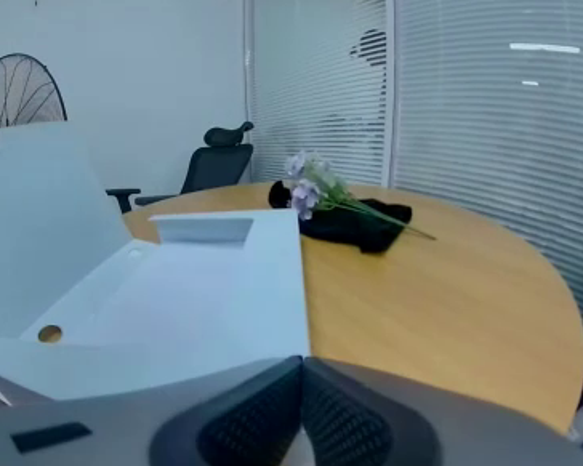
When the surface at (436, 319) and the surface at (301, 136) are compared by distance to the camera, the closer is the surface at (436, 319).
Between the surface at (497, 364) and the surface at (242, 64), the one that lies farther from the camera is the surface at (242, 64).
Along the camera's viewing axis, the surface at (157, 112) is 1.43 m out.
